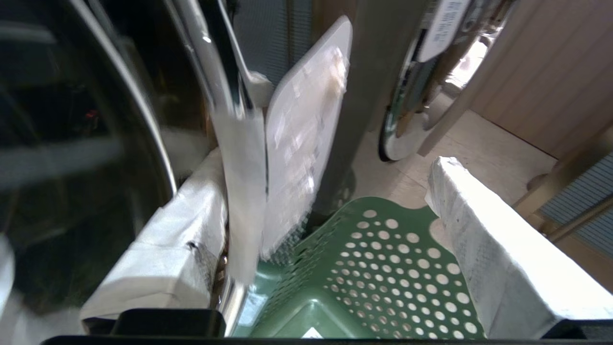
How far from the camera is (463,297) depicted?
1.433ft

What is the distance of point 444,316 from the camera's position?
466 mm

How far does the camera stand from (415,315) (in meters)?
0.498

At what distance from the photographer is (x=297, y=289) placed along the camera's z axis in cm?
57.8
